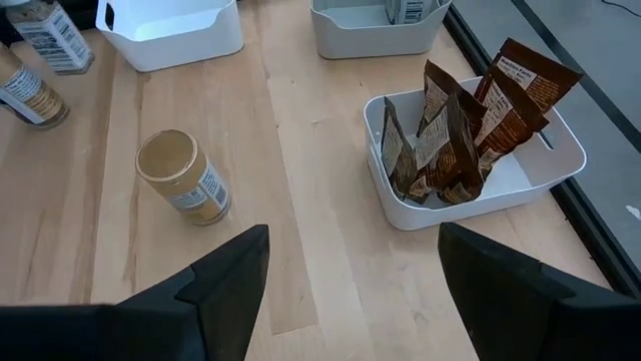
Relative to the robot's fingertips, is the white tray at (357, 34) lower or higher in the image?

Higher.

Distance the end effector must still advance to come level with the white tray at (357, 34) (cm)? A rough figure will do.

Approximately 39 centimeters.

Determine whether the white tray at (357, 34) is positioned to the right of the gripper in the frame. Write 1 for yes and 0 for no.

1

